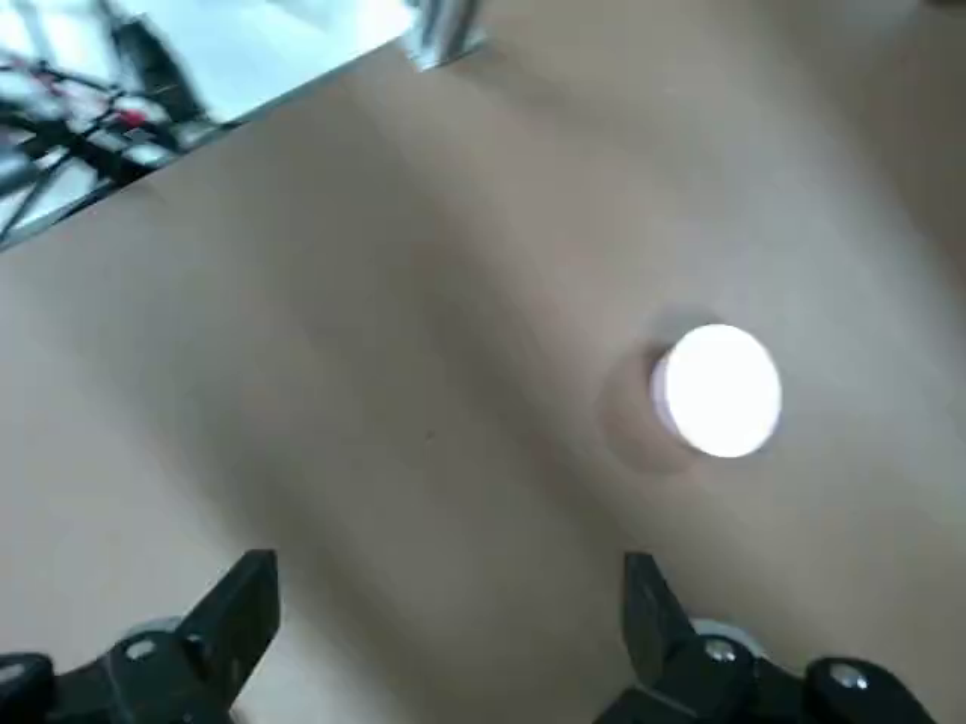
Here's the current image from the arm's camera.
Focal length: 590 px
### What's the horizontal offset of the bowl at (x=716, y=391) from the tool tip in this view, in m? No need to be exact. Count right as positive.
0.21

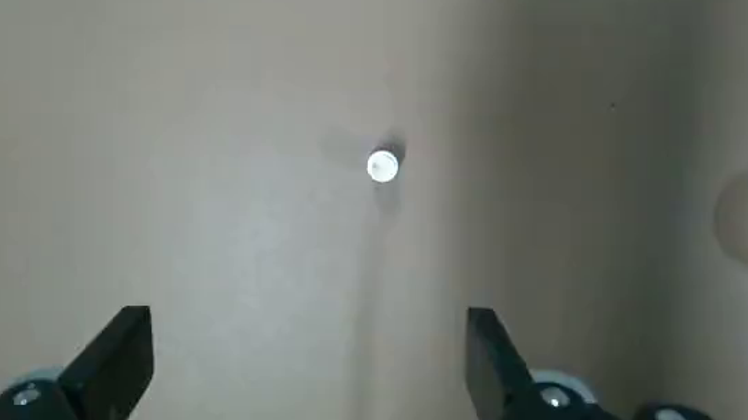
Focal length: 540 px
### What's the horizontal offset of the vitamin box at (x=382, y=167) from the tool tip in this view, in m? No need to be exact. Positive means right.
0.04

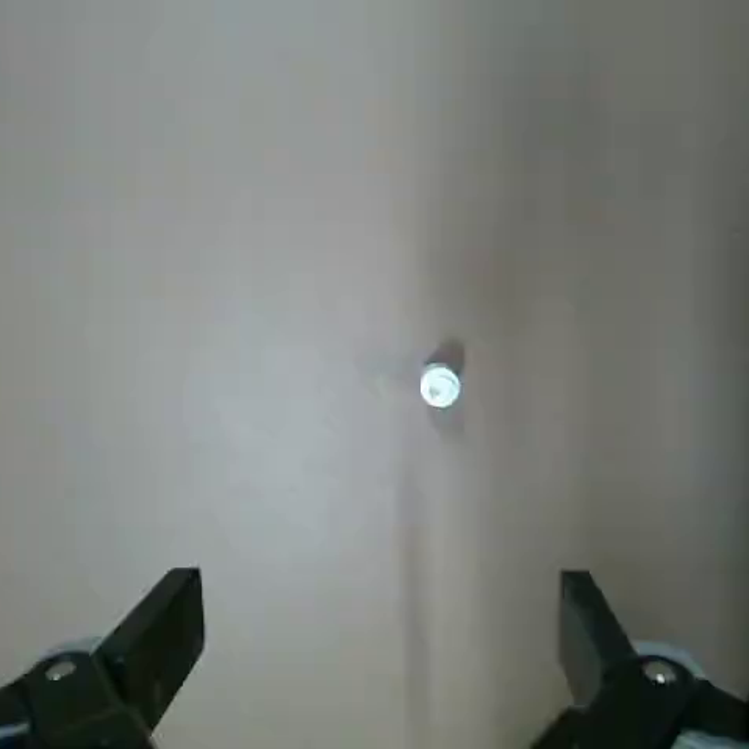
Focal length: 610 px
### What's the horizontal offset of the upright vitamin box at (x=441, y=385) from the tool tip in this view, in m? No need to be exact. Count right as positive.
0.02

